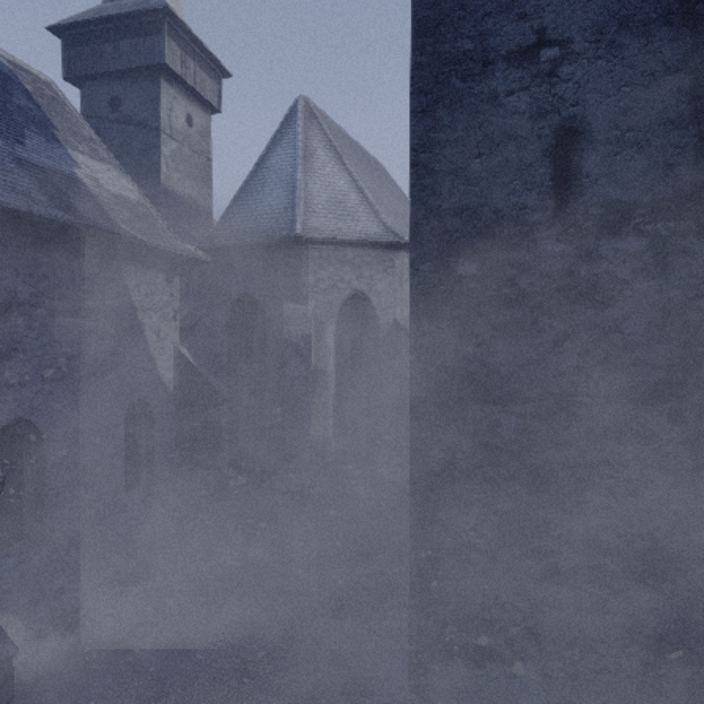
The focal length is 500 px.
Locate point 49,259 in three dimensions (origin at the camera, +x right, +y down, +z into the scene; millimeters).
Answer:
(-4914, -1514, 7820)

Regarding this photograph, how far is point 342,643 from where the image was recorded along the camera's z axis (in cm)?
919

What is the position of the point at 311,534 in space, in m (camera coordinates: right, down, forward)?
(-0.88, 3.72, 10.48)

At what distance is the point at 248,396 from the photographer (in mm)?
12454

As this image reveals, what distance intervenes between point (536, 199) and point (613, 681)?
426 centimetres

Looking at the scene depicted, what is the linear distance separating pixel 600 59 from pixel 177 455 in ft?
34.8

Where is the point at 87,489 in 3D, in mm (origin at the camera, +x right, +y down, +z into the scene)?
(-4728, 2422, 8805)

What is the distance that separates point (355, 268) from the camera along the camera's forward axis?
11839 millimetres

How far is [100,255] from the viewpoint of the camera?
8929 mm

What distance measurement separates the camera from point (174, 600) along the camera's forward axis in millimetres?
10381

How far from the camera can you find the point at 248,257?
11.7 m

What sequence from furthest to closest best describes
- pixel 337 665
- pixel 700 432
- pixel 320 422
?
pixel 320 422
pixel 337 665
pixel 700 432

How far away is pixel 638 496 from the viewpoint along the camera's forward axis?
179 inches

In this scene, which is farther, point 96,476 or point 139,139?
point 139,139

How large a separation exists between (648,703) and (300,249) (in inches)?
368

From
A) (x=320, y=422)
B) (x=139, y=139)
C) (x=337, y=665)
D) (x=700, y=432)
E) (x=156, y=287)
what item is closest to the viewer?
(x=700, y=432)

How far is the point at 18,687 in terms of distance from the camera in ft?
24.7

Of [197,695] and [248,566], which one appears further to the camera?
[248,566]

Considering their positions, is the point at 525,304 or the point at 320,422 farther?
the point at 320,422

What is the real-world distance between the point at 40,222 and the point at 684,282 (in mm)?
8505

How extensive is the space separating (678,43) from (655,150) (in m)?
0.92

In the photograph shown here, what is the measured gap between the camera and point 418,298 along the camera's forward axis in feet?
16.2

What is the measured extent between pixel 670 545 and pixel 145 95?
56.8 feet
